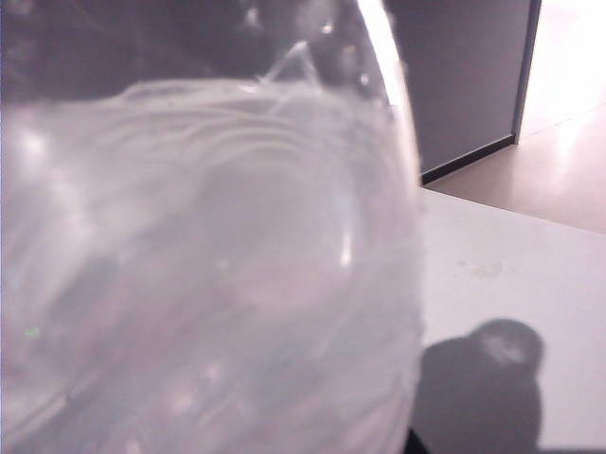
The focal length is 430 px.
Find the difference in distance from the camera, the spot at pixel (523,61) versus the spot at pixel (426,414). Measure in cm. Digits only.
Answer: 181.5
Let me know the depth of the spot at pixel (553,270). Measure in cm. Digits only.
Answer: 27.7
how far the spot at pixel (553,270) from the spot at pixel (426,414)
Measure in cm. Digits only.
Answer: 13.9
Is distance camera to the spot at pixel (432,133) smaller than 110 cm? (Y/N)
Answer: N
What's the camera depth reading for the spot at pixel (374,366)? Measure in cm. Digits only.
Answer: 22.6
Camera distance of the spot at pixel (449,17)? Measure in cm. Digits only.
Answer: 163.1
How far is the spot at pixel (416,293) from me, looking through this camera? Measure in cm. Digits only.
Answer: 27.3
